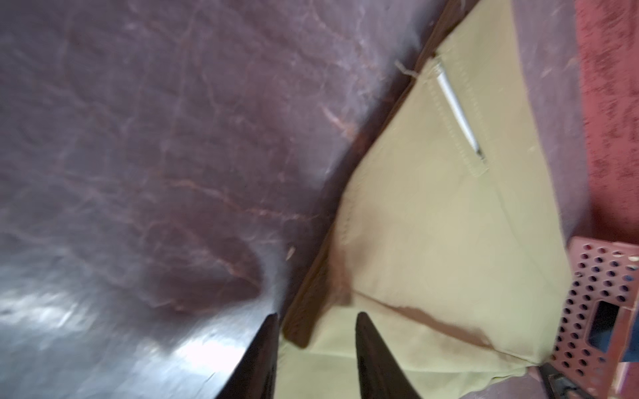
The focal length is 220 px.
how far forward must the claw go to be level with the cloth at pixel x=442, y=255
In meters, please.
around 0.056 meters
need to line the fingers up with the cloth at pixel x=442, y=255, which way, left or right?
right
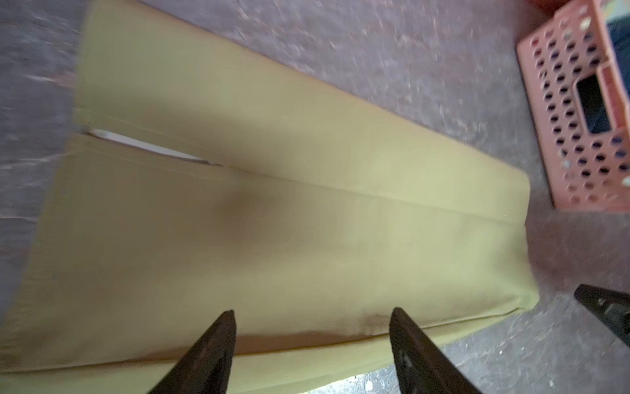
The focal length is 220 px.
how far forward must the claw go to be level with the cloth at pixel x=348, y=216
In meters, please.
around 0.098 meters
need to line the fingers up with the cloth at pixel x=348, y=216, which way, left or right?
right
